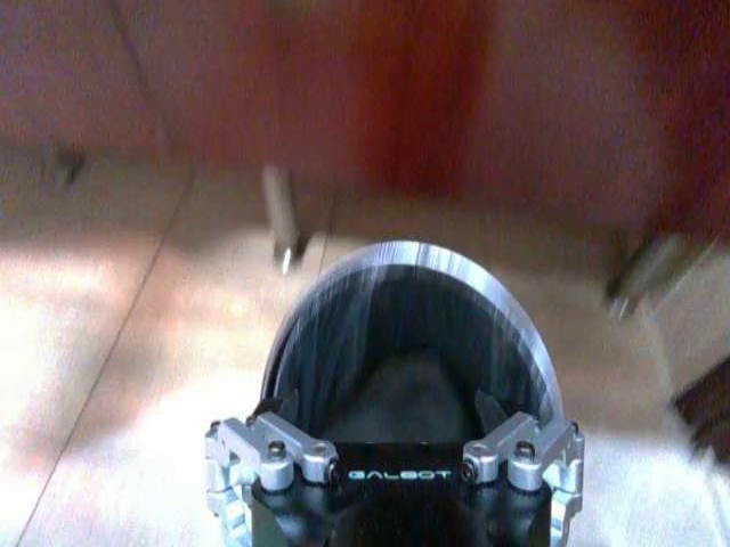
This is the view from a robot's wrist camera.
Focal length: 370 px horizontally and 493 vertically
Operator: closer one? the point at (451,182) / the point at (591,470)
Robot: The point at (451,182)
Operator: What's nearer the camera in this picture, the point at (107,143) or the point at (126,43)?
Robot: The point at (126,43)
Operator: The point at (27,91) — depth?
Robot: 0.466 m
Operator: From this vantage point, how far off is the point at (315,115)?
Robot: 0.441 m
